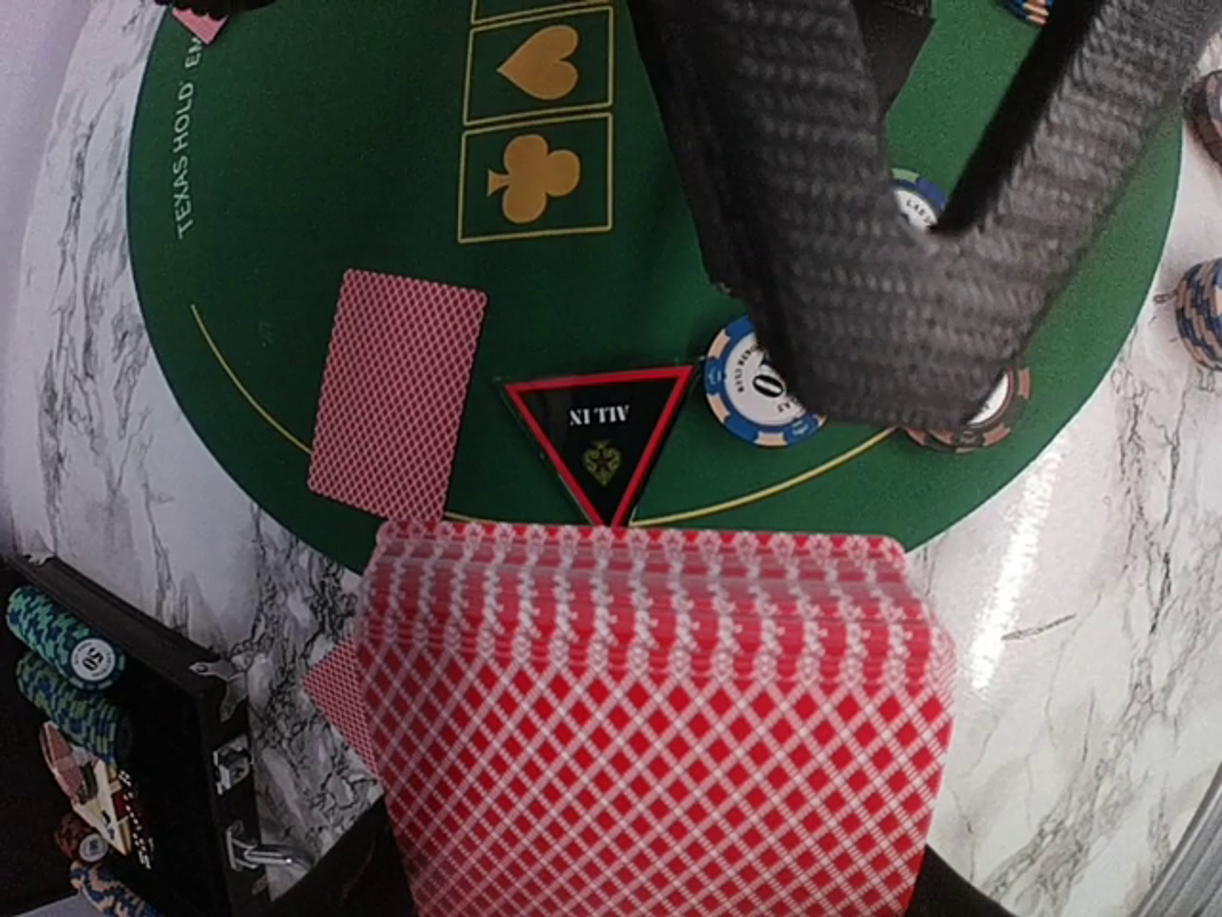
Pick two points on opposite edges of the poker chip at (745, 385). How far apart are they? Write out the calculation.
Physical size ≈ 3.7 cm
Edges: (712, 343), (789, 443)
Size in pixels = √((789 − 712)² + (443 − 343)²) = 126 px
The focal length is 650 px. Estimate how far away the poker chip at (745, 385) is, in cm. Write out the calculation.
Depth = focal length × physical size / size in pixels = 650 × 3.7 / 126 = 19.1 cm
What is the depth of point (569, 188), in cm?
20.1
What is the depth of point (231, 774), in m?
0.25
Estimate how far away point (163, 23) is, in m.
0.24
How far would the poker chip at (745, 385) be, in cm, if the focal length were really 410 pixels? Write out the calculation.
Depth = focal length × physical size / size in pixels = 410 × 3.7 / 126 = 12.0 cm
